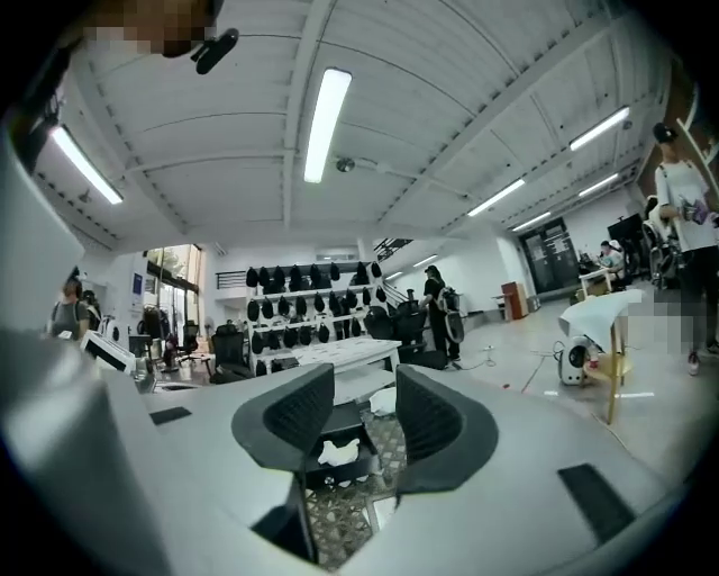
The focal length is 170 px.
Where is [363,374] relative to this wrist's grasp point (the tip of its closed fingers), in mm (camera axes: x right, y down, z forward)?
(22, 625, 1085)

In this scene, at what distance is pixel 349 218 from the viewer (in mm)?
3365

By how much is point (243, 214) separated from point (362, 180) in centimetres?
206.2

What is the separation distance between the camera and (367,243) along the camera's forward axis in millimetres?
3467

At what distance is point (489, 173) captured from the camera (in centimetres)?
226.8

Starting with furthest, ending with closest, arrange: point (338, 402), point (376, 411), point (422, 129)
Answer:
point (422, 129), point (338, 402), point (376, 411)

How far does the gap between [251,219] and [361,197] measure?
6.606 feet

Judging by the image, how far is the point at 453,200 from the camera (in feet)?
10.04

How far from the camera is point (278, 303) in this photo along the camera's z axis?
2.12 metres

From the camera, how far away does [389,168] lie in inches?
71.59

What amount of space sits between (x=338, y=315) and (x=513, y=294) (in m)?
4.33

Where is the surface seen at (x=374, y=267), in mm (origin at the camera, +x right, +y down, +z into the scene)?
(216, -265, 2777)

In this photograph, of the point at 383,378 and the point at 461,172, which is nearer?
the point at 383,378

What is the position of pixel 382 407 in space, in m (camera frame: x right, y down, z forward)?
(0.072, 0.428, 0.511)

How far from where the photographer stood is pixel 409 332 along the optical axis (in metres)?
1.92

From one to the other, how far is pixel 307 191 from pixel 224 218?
159.5cm

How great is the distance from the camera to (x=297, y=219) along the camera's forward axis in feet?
9.93

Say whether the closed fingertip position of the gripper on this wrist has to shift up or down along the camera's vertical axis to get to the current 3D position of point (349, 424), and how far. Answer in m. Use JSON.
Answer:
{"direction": "down", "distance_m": 0.336}

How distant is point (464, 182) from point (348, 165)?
2261mm

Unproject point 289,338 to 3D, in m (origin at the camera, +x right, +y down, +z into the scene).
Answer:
(-0.927, 0.703, 2.050)

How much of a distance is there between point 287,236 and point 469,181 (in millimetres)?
3495

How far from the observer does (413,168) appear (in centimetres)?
218.9

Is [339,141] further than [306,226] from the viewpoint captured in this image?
No

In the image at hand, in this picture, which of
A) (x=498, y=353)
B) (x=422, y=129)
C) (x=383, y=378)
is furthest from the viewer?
(x=498, y=353)

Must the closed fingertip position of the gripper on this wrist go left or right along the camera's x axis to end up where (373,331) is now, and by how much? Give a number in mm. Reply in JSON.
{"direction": "right", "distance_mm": 127}

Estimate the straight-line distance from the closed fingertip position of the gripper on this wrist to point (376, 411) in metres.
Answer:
0.55

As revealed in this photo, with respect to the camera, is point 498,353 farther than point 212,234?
No
